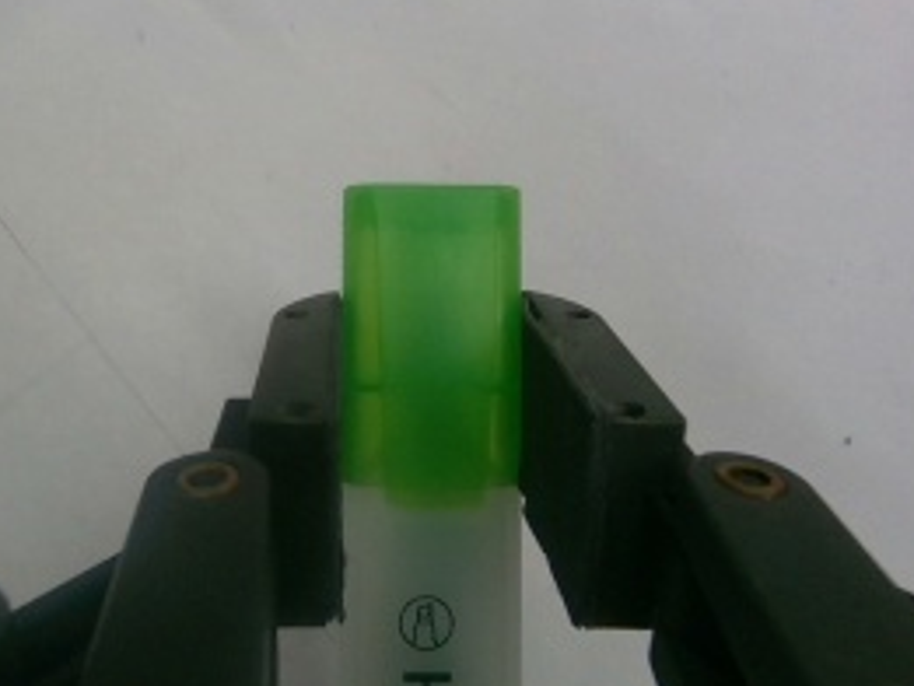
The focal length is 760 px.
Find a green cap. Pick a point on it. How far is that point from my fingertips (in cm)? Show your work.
Where the fingertips would meet: at (422, 373), depth ~ 11.2 cm
Green cap: at (432, 306), depth ~ 8.9 cm
Forward = object depth - fingertip depth = 8.9 - 11.2 = -2.3 cm
Right of the fingertips ~ -0.1 cm
Down from the fingertips ~ -0.9 cm
Straight-line distance = sqrt(forward**2 + right**2 + down**2) = sqrt((-2.3)**2 + (-0.1)**2 + (-0.9)**2) = 2.5 cm
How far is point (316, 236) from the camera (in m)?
0.193
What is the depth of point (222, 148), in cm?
20.0
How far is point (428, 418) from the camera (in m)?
0.089
